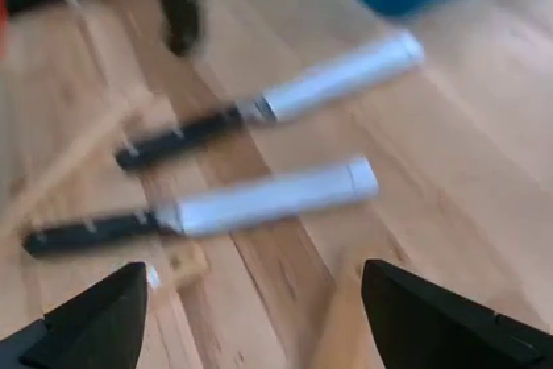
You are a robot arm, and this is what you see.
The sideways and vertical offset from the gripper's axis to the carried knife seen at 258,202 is 1.3 centimetres right and 4.1 centimetres down.
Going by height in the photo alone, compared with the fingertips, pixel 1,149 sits higher.
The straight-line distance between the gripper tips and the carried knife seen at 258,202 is 16.7 centimetres.
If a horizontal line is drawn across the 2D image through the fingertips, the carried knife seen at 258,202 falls above it.
